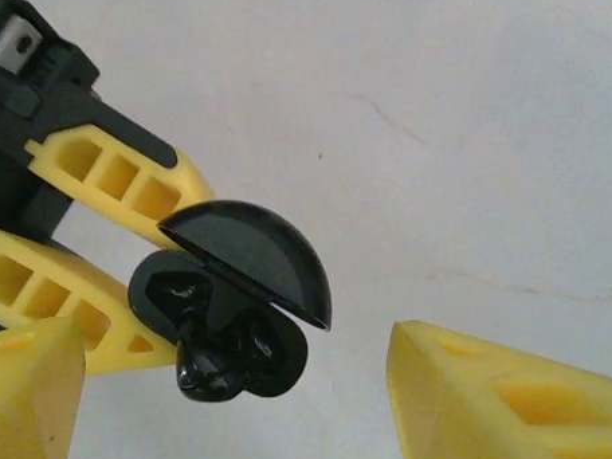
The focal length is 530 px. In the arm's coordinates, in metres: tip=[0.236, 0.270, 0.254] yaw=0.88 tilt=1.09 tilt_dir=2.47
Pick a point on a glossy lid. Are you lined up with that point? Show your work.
Glossy lid: pixel (240, 239)
Going straight down, the gripper lands at: (237, 377)
Offset right in the image ≈ 0.001 m
Offset up in the image ≈ 0.027 m
Image right, in the arm's axes = (cos(yaw), sin(yaw)) = (cos(0.88), sin(0.88)) = (0.637, 0.771)
Image up, in the arm's axes = (-sin(yaw), cos(yaw)) = (-0.771, 0.637)
Move = offset right × image right + offset up × image up = 0.001 × (0.637, 0.771) + 0.027 × (-0.771, 0.637) = (-0.020, 0.018) m
Goal = tip + move = (0.236, 0.270) + (-0.020, 0.018) = (0.216, 0.288) m
Distance to move = √((-0.020)² + 0.018²) = 0.027 m
Lined up (within 0.02 m)? 0.027 ≥ 0.02, so no
